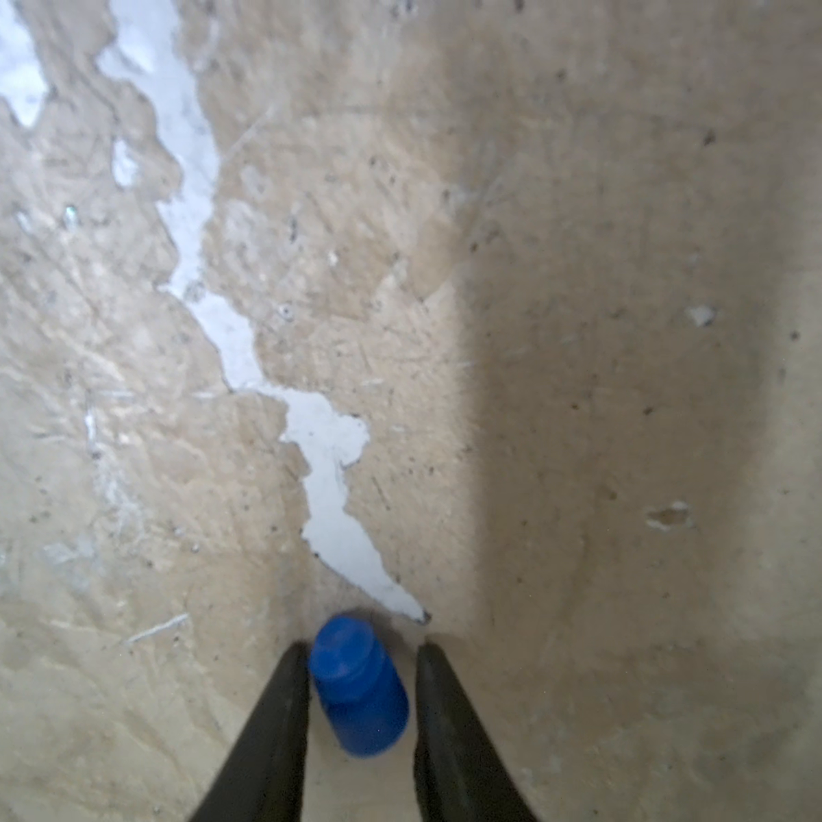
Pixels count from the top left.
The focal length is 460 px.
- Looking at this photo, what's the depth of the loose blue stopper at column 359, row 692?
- Its depth is about 8.3cm.
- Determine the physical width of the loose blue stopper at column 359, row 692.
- Just about 1.5cm.
